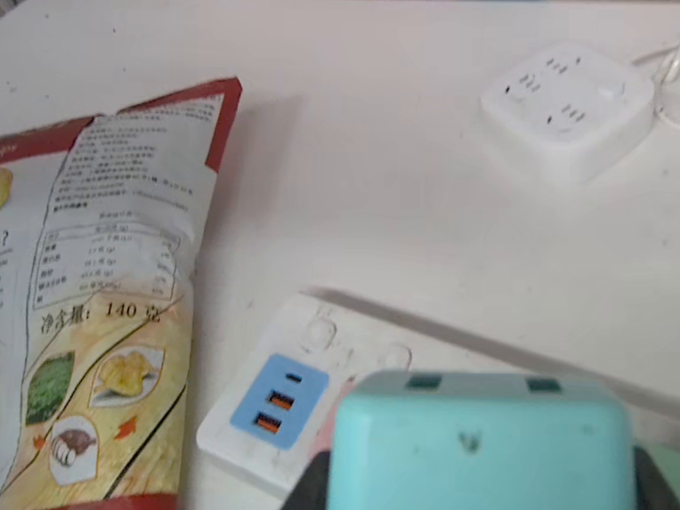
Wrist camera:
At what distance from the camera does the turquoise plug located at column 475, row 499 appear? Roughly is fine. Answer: about 80 mm
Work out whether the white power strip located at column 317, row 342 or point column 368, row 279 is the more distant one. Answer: point column 368, row 279
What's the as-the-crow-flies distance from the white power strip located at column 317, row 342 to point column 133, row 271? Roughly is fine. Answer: about 103 mm
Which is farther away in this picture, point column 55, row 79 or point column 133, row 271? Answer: point column 55, row 79
